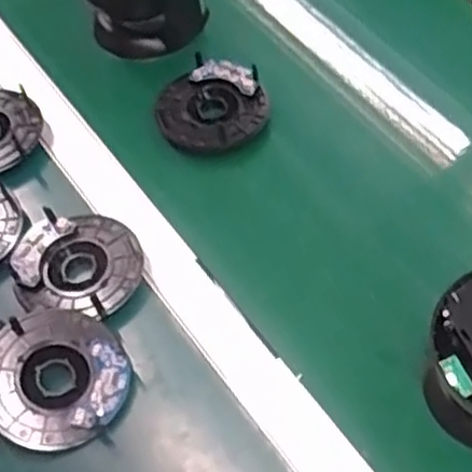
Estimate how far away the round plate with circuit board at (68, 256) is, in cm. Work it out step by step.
Opposite edges: (9, 262), (144, 262)
Real span ≈ 10.9 cm
Span in pixels = 144 - 9 = 135 px
Focal length ≈ 740 px
Depth = focal length * real span / span in pixels = 740 * 10.9 / 135 = 59.7 cm
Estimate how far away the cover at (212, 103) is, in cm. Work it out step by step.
Opposite edges: (155, 105), (269, 105)
Real span ≈ 10.5 cm
Span in pixels = 269 - 155 = 114 px
Depth = focal length * real span / span in pixels = 740 * 10.5 / 114 = 68.2 cm
